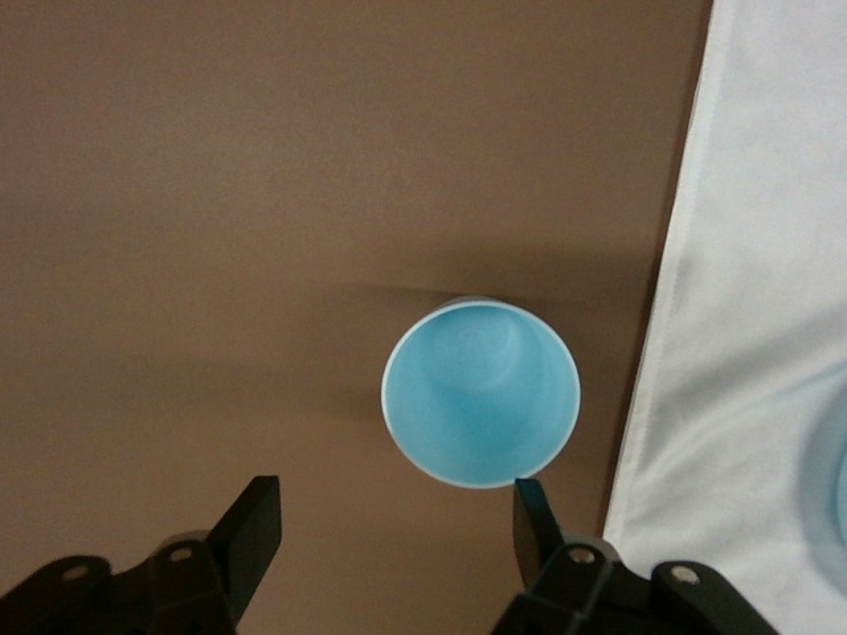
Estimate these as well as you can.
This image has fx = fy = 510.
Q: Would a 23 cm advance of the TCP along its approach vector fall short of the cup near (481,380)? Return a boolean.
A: false
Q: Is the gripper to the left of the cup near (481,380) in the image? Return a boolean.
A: true
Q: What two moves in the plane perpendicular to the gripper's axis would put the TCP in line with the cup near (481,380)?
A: right: 4.0 cm; up: 2.0 cm
